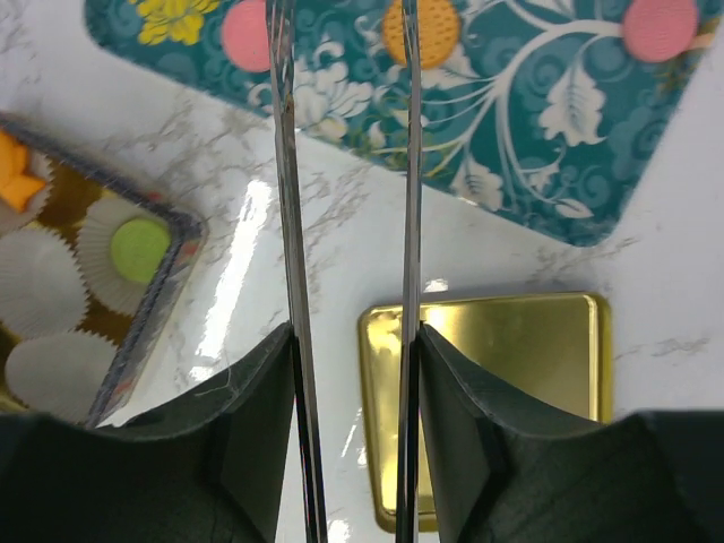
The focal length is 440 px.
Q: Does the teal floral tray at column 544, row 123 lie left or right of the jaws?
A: right
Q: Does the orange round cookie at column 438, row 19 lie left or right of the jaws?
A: right
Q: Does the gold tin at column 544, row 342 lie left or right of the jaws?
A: right
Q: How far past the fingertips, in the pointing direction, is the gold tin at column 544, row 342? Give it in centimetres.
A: 8.6 cm
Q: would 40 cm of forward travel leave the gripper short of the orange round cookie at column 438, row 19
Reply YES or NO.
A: NO
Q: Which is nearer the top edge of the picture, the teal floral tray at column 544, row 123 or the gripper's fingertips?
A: the teal floral tray at column 544, row 123
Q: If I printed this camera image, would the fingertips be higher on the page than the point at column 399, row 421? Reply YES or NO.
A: YES
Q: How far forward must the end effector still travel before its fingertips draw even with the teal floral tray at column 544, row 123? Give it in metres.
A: 0.184 m
